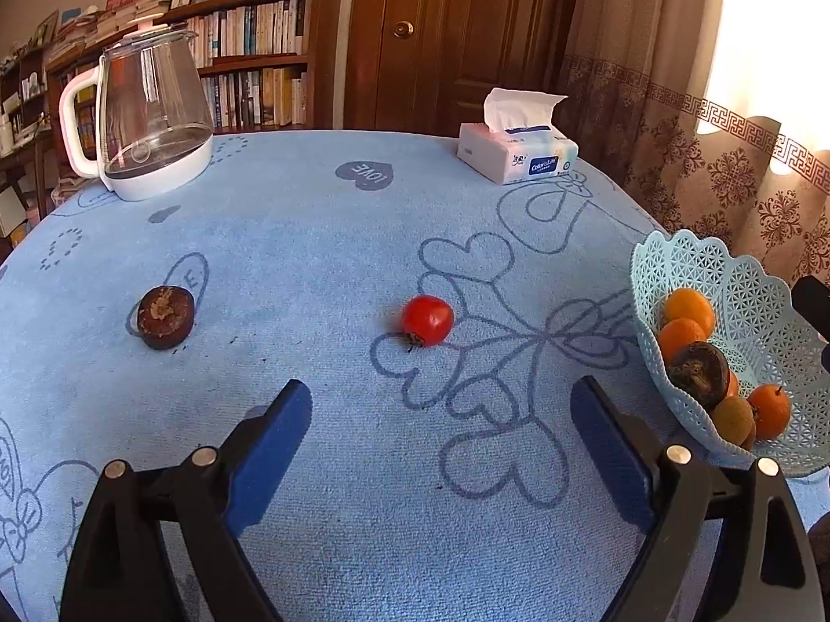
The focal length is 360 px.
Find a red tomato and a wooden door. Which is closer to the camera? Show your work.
Red tomato: pixel (427, 320), depth ≈ 18.8 cm
Wooden door: pixel (461, 11), depth ≈ 102.0 cm
Comparison: 18.8 < 102.0
Closer: red tomato
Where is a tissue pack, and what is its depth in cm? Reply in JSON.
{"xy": [516, 152], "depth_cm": 36.3}
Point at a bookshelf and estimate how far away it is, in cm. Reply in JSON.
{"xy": [252, 69], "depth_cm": 96.3}
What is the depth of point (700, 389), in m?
0.142
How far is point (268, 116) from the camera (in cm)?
107.4
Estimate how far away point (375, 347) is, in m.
0.194
